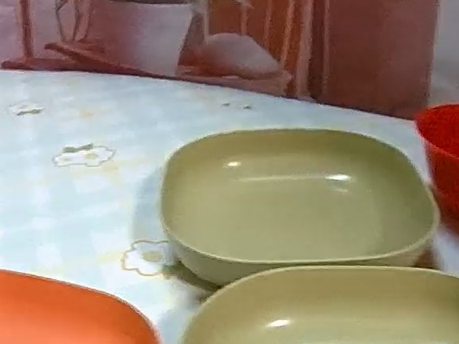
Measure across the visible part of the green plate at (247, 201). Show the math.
Physical size ≈ 15.1 cm
Opposite edges: (162, 215), (425, 186)
Apparent size = √((425 - 162)² + (215 - 186)²) = 265 px
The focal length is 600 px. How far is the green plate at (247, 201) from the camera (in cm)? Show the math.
Depth = focal length · physical size / apparent size = 600 · 15.1 / 265 = 34.2 cm
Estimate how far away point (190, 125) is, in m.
0.481
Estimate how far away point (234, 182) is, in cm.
38.0
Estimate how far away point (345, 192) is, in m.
0.372
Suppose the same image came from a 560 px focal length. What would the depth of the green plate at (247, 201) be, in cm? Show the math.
Depth = focal length · physical size / apparent size = 560 · 15.1 / 265 = 31.9 cm
